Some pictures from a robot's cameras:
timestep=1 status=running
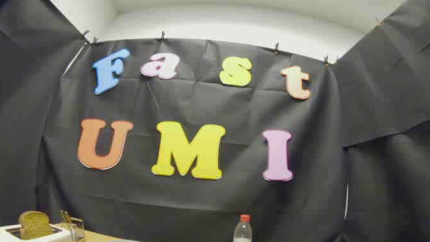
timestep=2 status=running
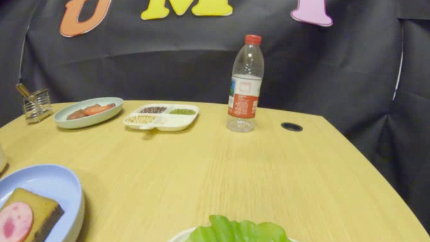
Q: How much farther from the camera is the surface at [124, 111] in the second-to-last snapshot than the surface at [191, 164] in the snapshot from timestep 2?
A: 79.5cm
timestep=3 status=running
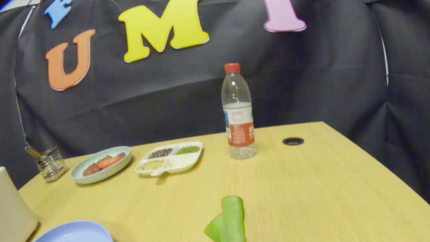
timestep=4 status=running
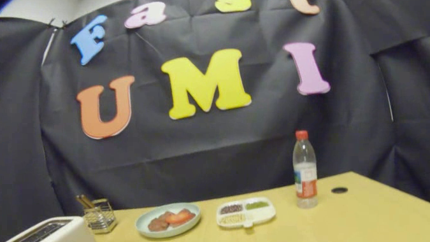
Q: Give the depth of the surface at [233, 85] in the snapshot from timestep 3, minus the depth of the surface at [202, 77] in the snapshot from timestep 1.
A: -78.7cm
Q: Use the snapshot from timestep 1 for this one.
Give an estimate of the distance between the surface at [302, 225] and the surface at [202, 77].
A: 112.6cm
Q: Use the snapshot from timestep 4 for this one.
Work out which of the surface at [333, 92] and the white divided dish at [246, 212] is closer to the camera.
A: the white divided dish at [246, 212]
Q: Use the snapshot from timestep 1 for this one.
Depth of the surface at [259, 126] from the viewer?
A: 110.8cm
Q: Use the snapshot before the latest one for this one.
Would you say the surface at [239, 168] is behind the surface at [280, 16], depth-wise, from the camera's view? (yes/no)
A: no
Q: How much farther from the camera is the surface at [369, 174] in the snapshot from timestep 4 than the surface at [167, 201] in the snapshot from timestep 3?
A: 43.8cm
